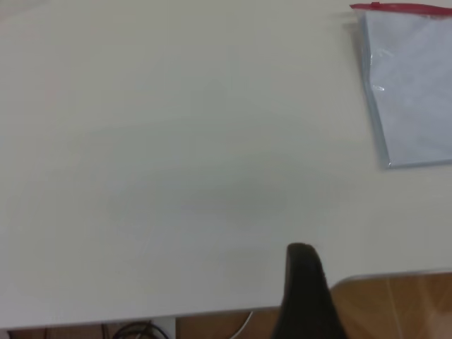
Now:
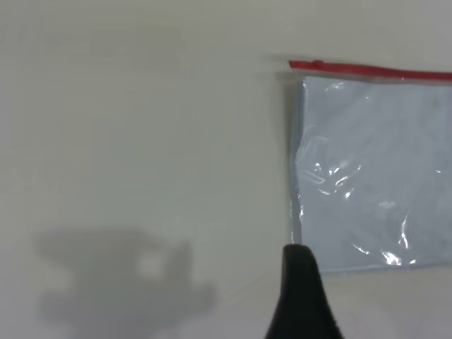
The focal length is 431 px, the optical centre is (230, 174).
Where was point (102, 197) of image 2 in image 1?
[211, 115]
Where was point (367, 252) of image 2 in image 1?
[451, 145]
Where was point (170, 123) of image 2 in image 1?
[259, 64]
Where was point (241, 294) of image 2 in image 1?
[332, 180]
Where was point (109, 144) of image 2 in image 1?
[214, 81]
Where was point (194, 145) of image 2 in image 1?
[279, 76]
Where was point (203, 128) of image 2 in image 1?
[285, 65]
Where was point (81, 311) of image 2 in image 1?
[200, 191]
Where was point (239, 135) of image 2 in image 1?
[316, 66]
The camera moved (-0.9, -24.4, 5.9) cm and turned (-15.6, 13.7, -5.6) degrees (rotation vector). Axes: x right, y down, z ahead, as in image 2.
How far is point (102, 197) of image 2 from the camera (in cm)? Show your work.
Match in image 1: (211, 115)
Lens distortion: small
Without the rotation = (211, 115) rotated by (15.6, -13.7, 5.6) degrees = (111, -25)
Shift in y = -25 - 197 = -222 px
Pixels from centre = -25 - 174 = -199 px
Depth = (focal length * move down - pixels from centre * move ahead) / shift = (431 * (-24.4) - (-199) * 5.9) / (-222) = (-10516.4 - (-1174.1)) / (-222) = -9342.3 / (-222) = 42.1 cm
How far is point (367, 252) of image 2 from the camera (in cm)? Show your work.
Match in image 1: (451, 145)
Lens distortion: small
Without the rotation = (451, 145) rotated by (15.6, -13.7, 5.6) degrees = (347, 46)
Shift in y = 46 - 252 = -206 px
Pixels from centre = 46 - 174 = -128 px
Depth = (focal length * move down - pixels from centre * move ahead) / shift = (431 * (-24.4) - (-128) * 5.9) / (-206) = (-10516.4 - (-755.2)) / (-206) = -9761.2 / (-206) = 47.4 cm
